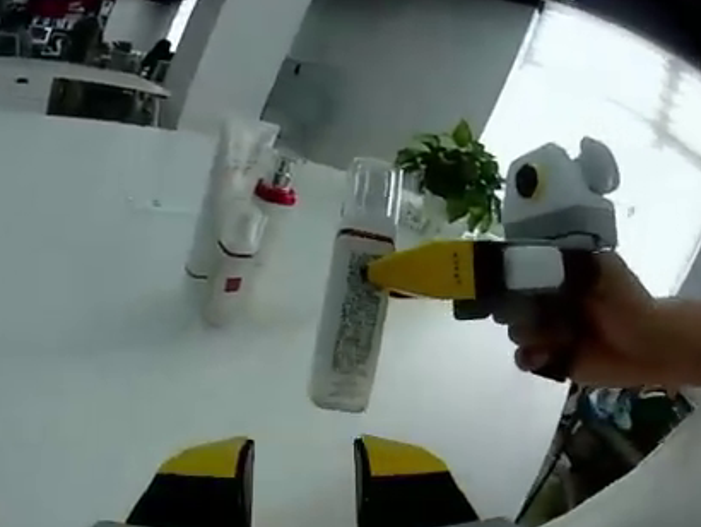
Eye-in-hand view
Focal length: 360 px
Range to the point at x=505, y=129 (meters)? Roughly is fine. 2.31 meters.
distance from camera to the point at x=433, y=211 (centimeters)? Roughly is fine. 107 centimeters.
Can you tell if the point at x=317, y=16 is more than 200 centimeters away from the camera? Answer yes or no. Yes.
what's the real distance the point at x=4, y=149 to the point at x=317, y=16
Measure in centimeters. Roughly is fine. 375 centimeters.
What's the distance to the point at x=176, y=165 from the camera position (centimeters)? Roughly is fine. 68 centimeters.
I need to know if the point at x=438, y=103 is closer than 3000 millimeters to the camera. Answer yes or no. Yes.
